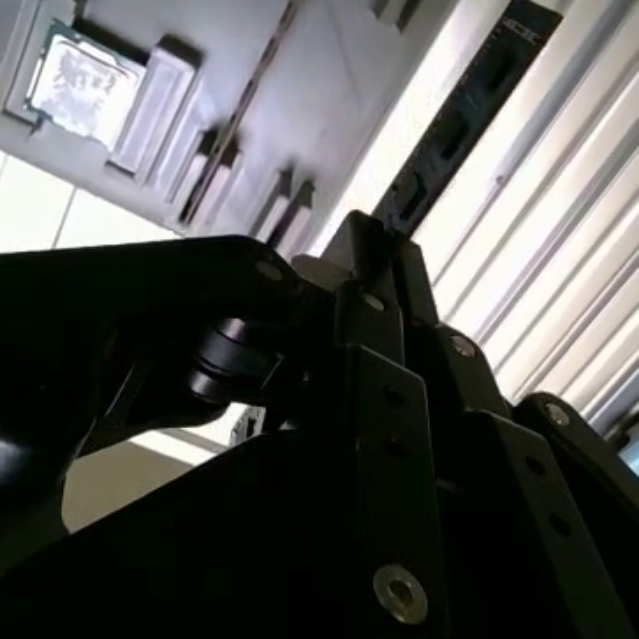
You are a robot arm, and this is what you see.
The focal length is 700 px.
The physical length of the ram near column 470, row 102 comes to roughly 5.4 cm.
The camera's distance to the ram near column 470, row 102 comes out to 14.2 cm.
